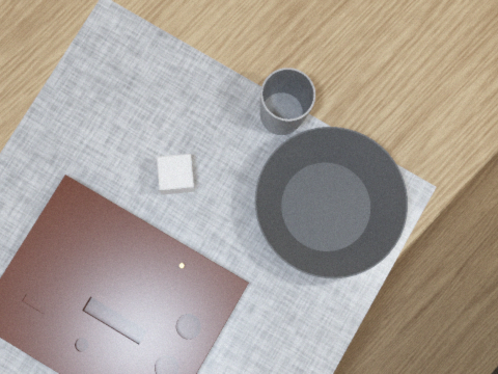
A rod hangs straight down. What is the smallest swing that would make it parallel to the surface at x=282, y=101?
~90°.
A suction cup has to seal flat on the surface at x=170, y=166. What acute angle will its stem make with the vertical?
~0°.
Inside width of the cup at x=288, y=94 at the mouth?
~4.6 cm.
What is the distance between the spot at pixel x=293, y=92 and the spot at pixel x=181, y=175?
~13.8 cm.
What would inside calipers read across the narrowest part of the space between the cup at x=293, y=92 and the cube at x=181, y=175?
~7.7 cm.
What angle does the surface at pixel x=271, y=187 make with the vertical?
~36°.
